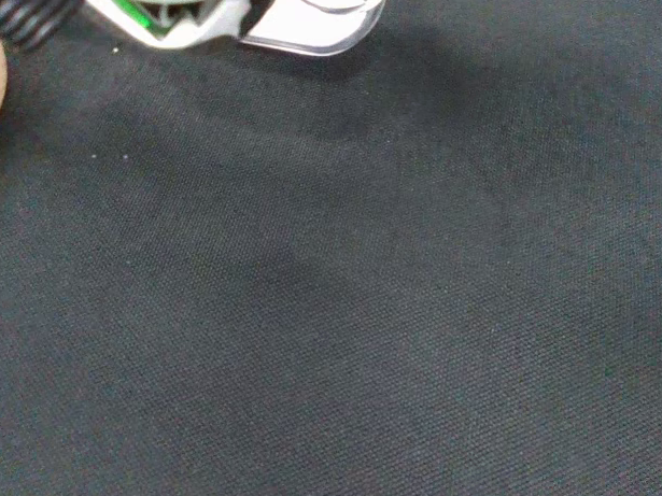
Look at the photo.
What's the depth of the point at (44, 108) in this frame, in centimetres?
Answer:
16.0 centimetres
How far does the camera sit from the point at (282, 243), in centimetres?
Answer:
14.5 centimetres
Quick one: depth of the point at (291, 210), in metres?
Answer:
0.149 metres
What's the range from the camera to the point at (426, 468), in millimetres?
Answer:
123 millimetres
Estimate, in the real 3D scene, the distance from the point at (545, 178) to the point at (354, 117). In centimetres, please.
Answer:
4.8 centimetres
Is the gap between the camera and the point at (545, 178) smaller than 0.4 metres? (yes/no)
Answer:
yes
